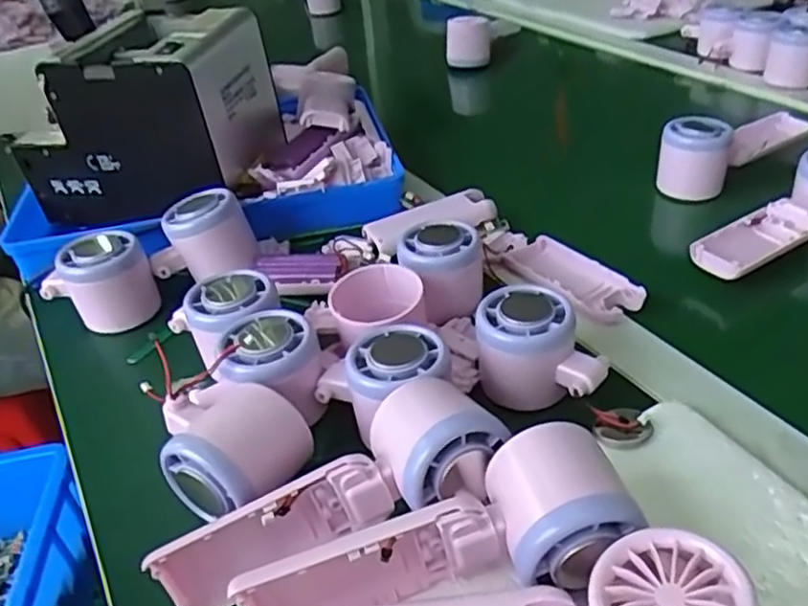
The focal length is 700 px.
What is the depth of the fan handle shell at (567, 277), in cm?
49.1
